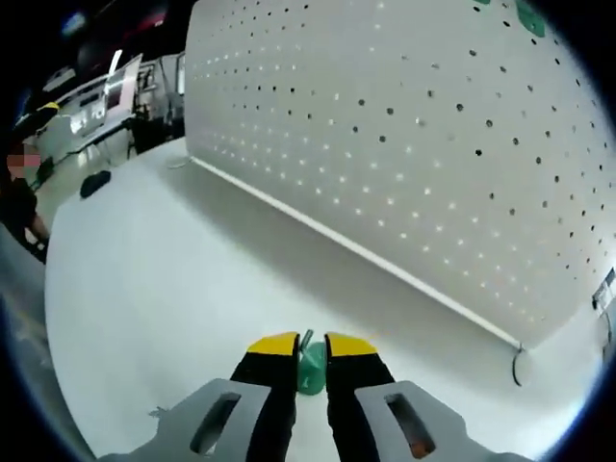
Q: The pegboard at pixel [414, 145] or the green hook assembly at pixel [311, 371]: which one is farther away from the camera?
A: The pegboard
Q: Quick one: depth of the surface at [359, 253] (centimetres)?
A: 22.5 centimetres
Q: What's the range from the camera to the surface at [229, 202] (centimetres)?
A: 26.5 centimetres
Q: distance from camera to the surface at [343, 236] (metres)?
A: 0.231 metres
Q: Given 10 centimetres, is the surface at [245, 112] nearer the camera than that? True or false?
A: False
